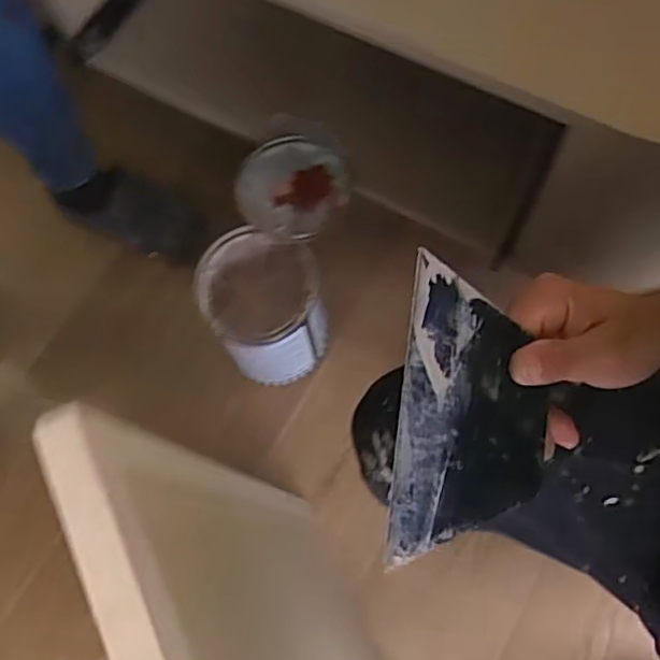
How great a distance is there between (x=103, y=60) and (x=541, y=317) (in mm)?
850

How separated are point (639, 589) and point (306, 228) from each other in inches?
22.47

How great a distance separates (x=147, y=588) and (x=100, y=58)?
89.5 cm

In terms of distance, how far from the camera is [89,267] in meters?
1.153

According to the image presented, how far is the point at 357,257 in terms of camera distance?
2.861ft

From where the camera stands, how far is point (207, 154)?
1026 millimetres

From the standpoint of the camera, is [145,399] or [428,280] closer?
[428,280]

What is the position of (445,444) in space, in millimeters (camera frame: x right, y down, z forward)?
(57, 56, 327)

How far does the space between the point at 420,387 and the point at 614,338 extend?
4.78 inches

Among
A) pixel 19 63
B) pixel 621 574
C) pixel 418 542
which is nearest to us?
pixel 418 542

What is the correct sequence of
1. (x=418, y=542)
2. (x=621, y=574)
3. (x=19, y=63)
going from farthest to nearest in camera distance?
1. (x=19, y=63)
2. (x=621, y=574)
3. (x=418, y=542)

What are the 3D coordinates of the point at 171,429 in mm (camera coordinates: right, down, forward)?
(-221, 138, 928)

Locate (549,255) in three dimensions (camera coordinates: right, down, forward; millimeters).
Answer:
(265, -90, 803)

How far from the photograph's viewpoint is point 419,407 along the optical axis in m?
0.318

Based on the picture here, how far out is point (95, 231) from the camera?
43.86 inches

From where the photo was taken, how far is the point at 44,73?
915 millimetres

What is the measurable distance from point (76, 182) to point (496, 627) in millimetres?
908

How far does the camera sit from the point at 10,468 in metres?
1.045

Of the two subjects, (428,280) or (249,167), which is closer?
(428,280)

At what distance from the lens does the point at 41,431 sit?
0.293 meters

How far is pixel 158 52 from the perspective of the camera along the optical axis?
0.952 m

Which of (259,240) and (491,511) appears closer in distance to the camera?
(491,511)

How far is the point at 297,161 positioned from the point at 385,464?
0.523 meters
